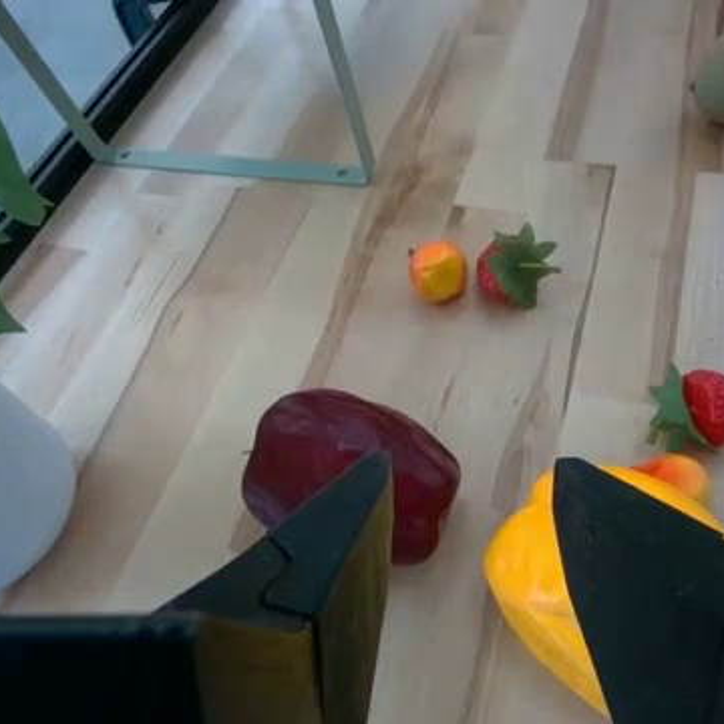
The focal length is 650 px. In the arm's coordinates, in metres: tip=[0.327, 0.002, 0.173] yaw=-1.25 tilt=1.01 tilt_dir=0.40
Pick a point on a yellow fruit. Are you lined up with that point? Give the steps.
Yellow fruit: pixel (535, 572)
Spot straight below the gripper: (495, 690)
Gap right in the image ≈ 0.015 m
Gap up in the image ≈ 0.022 m
Image right, in the arm's axes = (cos(yaw), sin(yaw)) = (cos(-1.25), sin(-1.25)) = (0.315, -0.949)
Image up, in the arm's axes = (-sin(yaw), cos(yaw)) = (0.949, 0.315)
Move = gap right * image right + gap up * image up = 0.015 * (0.315, -0.949) + 0.022 * (0.949, 0.315) = (0.026, -0.007) m
New position = tip + move = (0.327, 0.002) + (0.026, -0.007) = (0.353, -0.005) m
Length of the move = sqrt(0.026^2 + (-0.007)^2) = 0.027 m
Lined up (within 0.02 m)? 0.027 >= 0.02, so no
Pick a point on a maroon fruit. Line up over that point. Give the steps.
Maroon fruit: pixel (310, 449)
Spot straight below the gripper: (495, 690)
Gap right in the image ≈ -0.062 m
Gap up in the image ≈ 0.070 m
Image right, in the arm's axes = (cos(yaw), sin(yaw)) = (cos(-1.25), sin(-1.25)) = (0.315, -0.949)
Image up, in the arm's axes = (-sin(yaw), cos(yaw)) = (0.949, 0.315)
Move = gap right * image right + gap up * image up = -0.062 * (0.315, -0.949) + 0.070 * (0.949, 0.315) = (0.047, 0.081) m
New position = tip + move = (0.327, 0.002) + (0.047, 0.081) = (0.374, 0.083) m
Length of the move = sqrt(0.047^2 + 0.081^2) = 0.094 m
Already lined up (within 0.02 m)? 0.094 >= 0.02, so no
